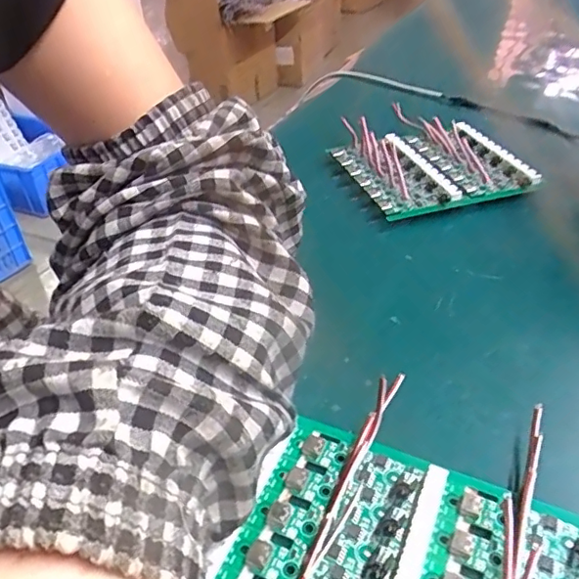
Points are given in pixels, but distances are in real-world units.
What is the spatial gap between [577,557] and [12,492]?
179 mm

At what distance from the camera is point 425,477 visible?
214 mm

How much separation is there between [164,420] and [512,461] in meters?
0.147

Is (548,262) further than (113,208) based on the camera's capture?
Yes

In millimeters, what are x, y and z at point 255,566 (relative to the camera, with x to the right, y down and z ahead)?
(-12, 96, 193)

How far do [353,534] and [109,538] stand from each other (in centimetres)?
10.3

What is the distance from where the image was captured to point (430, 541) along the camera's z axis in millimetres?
197

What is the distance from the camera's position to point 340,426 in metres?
0.239

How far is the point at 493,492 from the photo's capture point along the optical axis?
0.210m

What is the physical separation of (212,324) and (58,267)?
0.119 m

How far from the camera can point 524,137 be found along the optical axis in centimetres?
52.5

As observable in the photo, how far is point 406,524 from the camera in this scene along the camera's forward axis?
0.200 meters

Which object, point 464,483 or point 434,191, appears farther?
point 434,191

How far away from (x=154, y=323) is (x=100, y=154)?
115 millimetres

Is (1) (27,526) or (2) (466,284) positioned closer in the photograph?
(1) (27,526)

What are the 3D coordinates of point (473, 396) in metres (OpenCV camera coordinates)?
(0.083, 0.048, 0.251)

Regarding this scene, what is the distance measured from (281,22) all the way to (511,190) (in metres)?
2.348

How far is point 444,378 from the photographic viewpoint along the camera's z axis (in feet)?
0.848

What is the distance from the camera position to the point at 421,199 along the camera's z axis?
1.214ft

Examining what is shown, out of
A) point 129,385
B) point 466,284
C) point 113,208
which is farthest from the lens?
point 466,284

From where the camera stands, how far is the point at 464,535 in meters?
0.197

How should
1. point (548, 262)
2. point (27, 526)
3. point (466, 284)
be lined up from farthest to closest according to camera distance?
point (548, 262), point (466, 284), point (27, 526)

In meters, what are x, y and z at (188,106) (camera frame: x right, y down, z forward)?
(-0.048, -0.086, 0.262)
